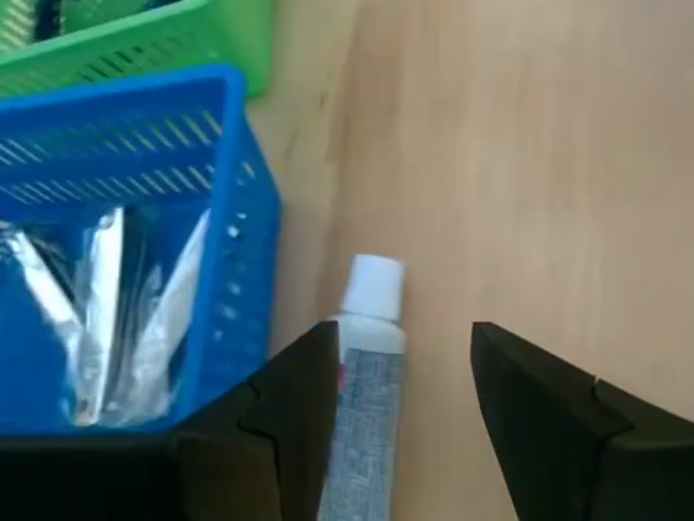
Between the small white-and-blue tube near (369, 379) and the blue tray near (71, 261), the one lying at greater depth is the blue tray.
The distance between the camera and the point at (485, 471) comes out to thirteen centimetres.
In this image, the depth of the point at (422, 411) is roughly fourteen centimetres.
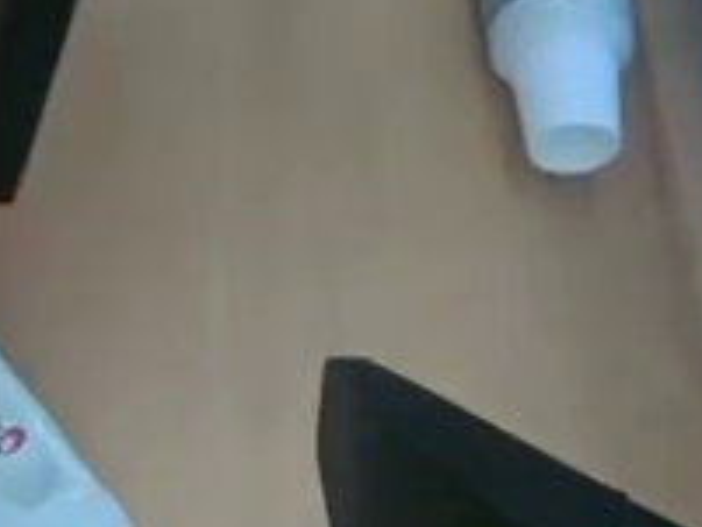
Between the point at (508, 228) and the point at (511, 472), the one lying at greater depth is the point at (508, 228).
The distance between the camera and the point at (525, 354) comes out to twenty centimetres.
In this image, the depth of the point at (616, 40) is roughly twenty-one centimetres.
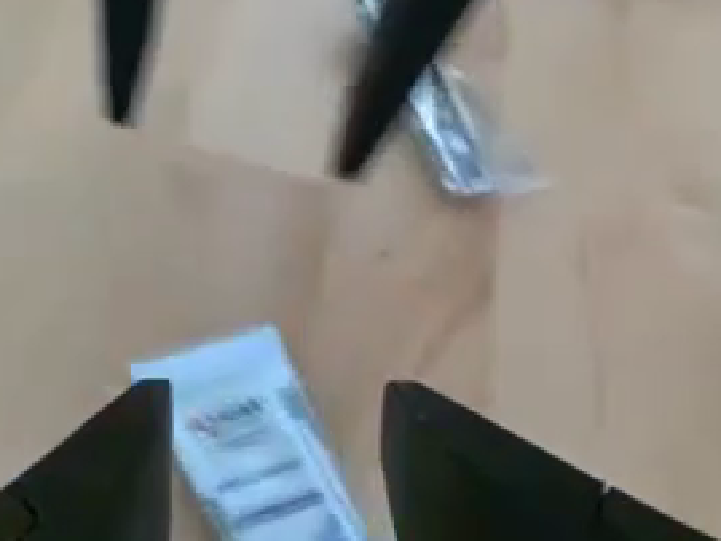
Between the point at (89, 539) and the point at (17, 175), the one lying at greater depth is the point at (17, 175).
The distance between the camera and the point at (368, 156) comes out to fourteen centimetres.
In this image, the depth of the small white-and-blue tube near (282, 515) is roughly seventeen centimetres.
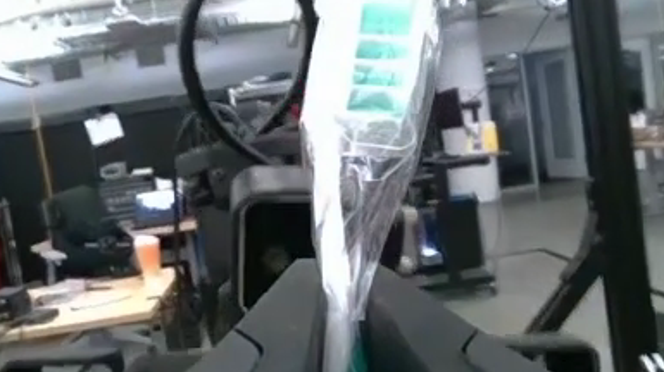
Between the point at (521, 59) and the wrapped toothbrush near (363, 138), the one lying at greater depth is the point at (521, 59).
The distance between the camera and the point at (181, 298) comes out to two hundred nine centimetres.
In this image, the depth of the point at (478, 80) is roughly four hundred ninety centimetres.
